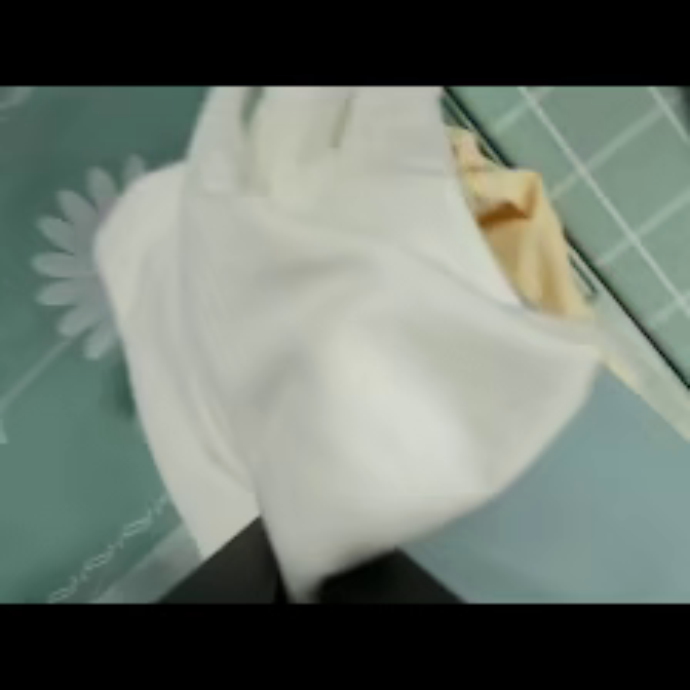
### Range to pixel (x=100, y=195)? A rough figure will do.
Around 40 centimeters.

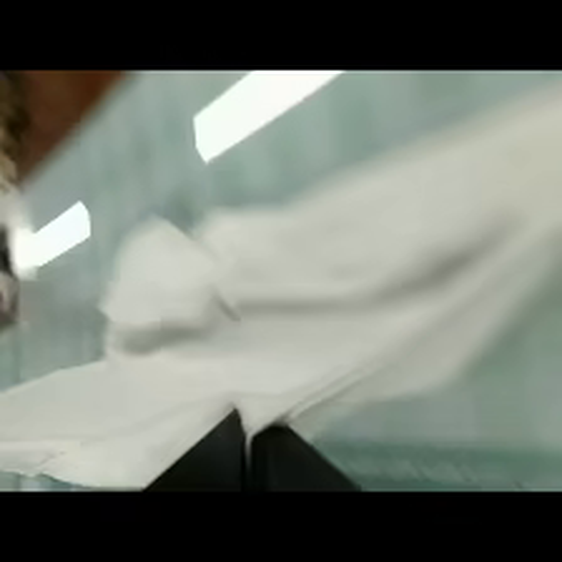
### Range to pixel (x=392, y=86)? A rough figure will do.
Around 38 centimeters.

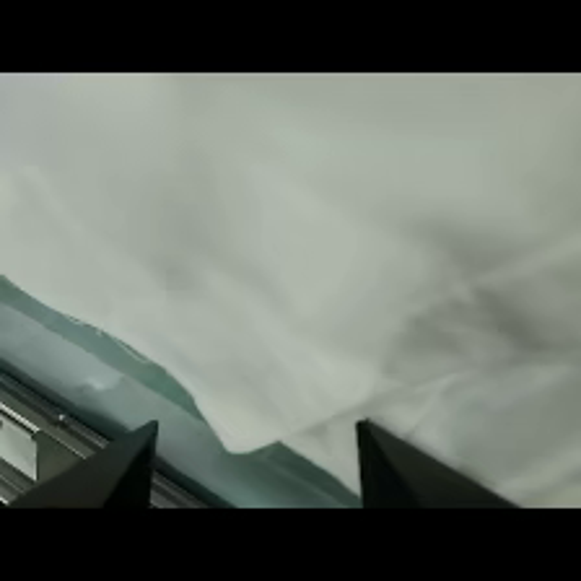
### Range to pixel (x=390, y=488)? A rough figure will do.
Around 17 centimeters.

